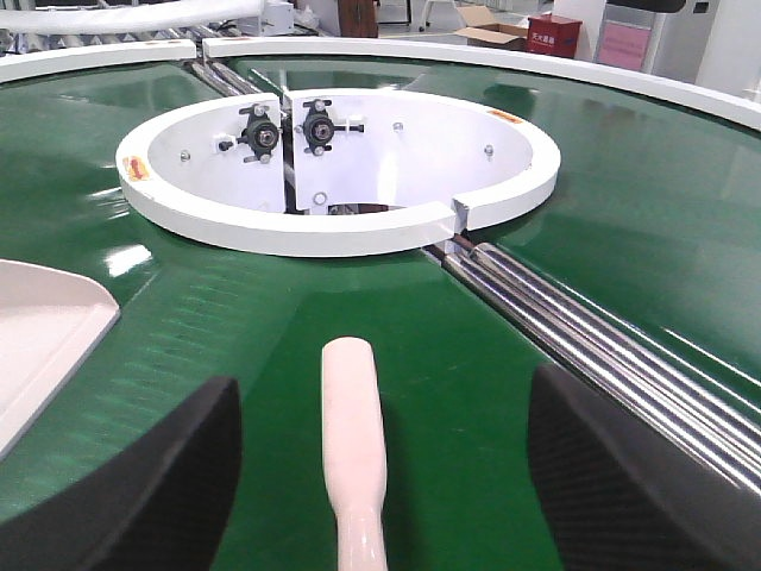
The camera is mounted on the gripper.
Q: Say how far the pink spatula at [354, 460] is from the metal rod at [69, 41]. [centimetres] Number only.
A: 186.6
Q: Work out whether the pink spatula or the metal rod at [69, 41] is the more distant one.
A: metal rod
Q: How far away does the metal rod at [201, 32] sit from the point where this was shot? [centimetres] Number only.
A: 182.7
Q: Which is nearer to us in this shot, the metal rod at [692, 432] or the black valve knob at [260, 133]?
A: metal rod
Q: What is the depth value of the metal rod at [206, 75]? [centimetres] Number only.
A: 133.9
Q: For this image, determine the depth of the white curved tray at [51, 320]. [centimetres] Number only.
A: 52.9
